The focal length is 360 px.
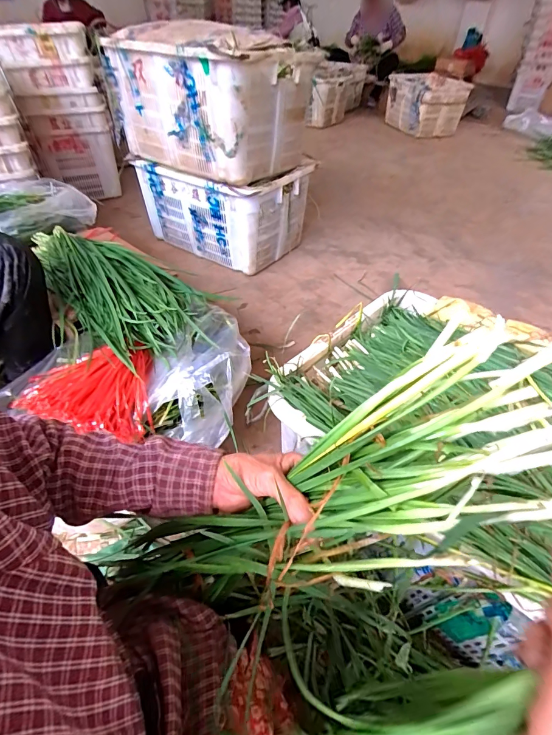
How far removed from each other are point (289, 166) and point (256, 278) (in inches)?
17.07

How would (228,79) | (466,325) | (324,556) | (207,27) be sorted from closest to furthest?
(324,556) → (466,325) → (228,79) → (207,27)

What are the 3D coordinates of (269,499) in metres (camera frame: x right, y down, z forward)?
(-0.007, 0.125, 0.341)

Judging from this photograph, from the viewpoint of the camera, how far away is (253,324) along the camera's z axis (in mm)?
1336

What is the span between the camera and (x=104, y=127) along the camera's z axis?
156.2cm

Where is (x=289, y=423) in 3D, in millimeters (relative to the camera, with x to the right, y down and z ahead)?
(22, 93, 607)

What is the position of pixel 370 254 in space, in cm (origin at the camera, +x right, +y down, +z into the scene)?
(43.0, -51.2, 166.6)

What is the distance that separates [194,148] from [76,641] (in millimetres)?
1274

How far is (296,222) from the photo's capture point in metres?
1.608

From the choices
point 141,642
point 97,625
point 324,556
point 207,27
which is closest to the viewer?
point 97,625

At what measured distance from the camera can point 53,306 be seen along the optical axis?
0.890 metres

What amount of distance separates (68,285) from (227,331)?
41.1 centimetres

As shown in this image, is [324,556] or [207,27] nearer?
[324,556]

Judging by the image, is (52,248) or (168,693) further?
(52,248)

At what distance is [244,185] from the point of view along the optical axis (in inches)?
48.09

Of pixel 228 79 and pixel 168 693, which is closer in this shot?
pixel 168 693

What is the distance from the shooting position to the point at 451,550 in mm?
437

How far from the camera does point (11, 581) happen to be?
8.27 inches

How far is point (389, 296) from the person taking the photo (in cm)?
82.0

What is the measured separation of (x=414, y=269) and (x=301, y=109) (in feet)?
2.593

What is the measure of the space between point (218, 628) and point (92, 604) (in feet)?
0.627

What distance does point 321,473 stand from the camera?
313mm

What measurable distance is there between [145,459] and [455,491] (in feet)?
0.909
